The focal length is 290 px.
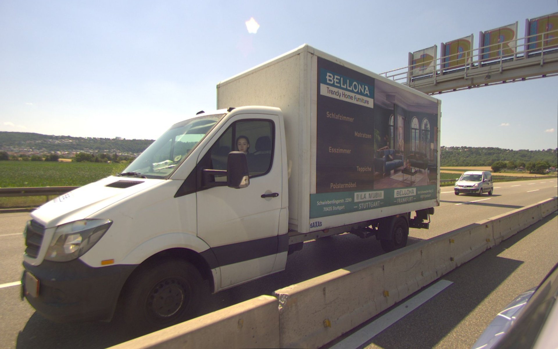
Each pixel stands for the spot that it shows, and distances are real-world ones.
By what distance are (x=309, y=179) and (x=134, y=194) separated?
209 cm

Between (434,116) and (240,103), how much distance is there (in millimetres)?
3986

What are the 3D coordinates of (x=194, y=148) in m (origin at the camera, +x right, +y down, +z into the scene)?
(-1.27, -0.34, 4.57)

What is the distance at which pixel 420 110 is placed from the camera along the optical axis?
5.54 meters

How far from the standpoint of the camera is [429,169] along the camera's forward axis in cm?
582

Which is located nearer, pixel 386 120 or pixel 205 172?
pixel 205 172

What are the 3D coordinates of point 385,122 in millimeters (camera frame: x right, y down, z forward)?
(1785, -759, 4672)

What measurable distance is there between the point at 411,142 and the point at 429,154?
0.81m

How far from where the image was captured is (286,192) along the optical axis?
11.4ft

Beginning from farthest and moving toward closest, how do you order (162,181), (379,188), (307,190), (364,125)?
(379,188) > (364,125) > (307,190) > (162,181)

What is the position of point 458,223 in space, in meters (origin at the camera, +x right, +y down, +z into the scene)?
(5.46, 1.51, 8.60)

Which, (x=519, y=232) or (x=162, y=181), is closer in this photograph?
(x=162, y=181)

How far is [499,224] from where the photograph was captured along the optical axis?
628 cm

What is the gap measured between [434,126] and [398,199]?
2.01 m

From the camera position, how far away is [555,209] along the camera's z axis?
1149cm

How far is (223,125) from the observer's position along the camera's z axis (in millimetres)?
3951

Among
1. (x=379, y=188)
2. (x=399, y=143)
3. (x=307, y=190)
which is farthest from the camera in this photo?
(x=399, y=143)

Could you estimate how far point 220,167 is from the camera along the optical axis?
321cm

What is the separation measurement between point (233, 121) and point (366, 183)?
7.09ft

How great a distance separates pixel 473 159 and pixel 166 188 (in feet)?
25.8

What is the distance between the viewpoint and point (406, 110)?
203 inches

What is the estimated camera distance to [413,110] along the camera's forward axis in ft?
17.5

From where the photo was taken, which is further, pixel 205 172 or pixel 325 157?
pixel 325 157
